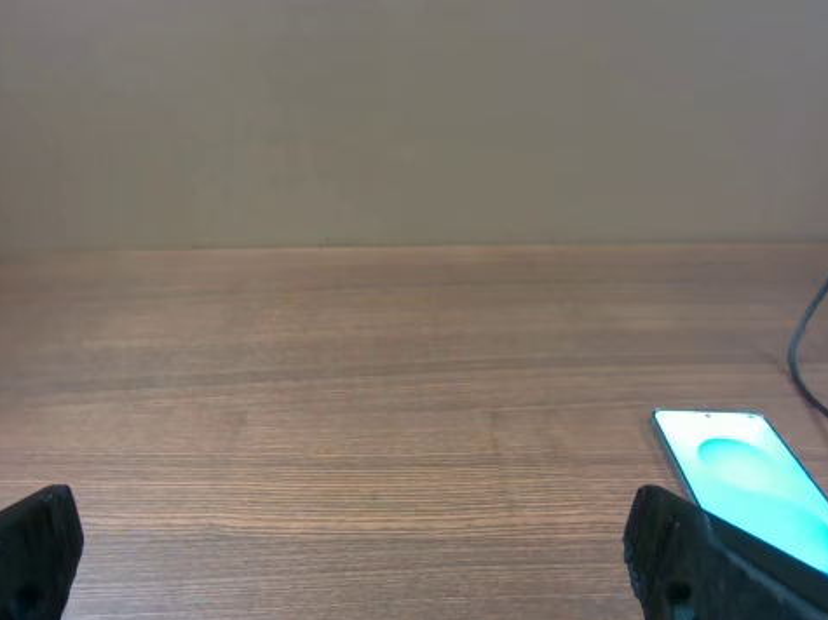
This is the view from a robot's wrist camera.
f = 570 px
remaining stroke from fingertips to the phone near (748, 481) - 16.9 centimetres
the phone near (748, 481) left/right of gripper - right
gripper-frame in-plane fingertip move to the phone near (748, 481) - right 21.7 centimetres; down 14.9 centimetres
